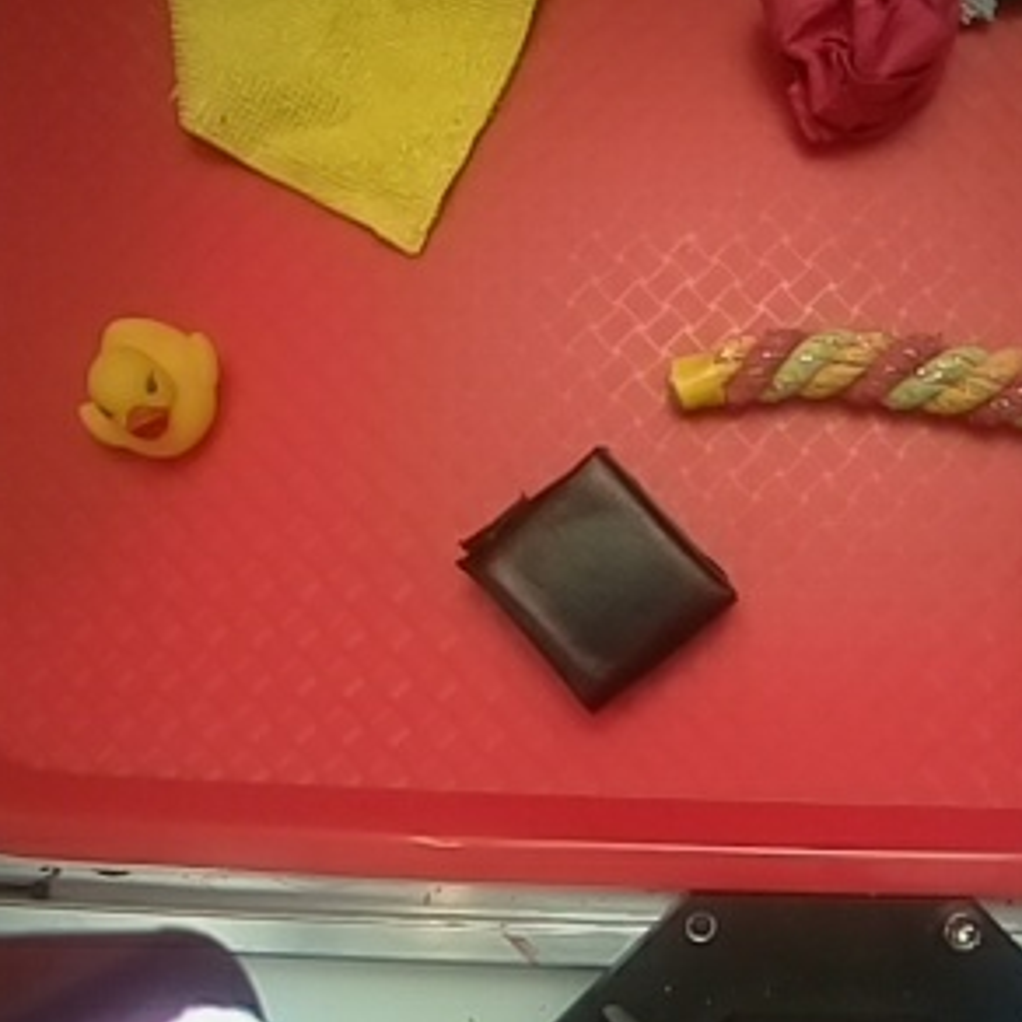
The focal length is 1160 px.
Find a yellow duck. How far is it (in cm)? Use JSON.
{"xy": [152, 390], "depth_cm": 26.6}
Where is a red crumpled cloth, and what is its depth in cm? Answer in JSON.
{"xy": [855, 26], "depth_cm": 25.9}
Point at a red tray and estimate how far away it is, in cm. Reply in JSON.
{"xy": [1020, 729], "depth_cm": 27.9}
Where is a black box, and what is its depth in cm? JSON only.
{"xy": [600, 575], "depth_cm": 26.1}
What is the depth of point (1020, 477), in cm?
28.3
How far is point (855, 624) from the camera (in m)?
0.28
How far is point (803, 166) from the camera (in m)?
0.29
